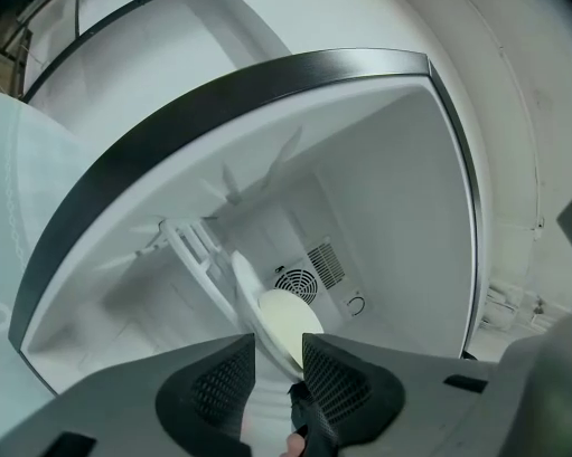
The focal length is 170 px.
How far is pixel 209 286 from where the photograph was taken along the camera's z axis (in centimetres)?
9.3

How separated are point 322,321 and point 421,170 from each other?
301mm

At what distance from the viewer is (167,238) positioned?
0.08 metres

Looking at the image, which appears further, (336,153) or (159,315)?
(159,315)

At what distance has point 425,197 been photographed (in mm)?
125

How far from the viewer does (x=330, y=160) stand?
0.22m

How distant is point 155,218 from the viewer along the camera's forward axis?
72mm

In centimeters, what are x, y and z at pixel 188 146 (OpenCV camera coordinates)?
(-3.3, -2.9, 5.2)

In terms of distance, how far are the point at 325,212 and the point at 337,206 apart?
2.3cm

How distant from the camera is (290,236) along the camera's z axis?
0.27 meters

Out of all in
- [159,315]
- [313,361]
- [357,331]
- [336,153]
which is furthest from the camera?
[357,331]

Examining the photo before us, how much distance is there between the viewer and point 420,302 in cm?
18.5

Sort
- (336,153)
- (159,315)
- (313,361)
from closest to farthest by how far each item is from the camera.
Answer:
(313,361) < (336,153) < (159,315)

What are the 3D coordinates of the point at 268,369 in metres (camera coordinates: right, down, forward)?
(-0.038, 0.300, 0.287)

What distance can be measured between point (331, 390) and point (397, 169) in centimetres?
17.5

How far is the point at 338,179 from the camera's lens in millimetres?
228

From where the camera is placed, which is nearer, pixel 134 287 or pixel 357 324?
pixel 134 287

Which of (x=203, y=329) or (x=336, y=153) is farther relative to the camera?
(x=203, y=329)

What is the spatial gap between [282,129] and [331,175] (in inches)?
7.23

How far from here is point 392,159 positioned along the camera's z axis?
0.14 meters

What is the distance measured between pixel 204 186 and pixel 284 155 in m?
0.06

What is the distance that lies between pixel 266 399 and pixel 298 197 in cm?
41.1

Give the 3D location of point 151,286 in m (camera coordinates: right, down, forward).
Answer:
(-0.229, 0.093, 0.230)
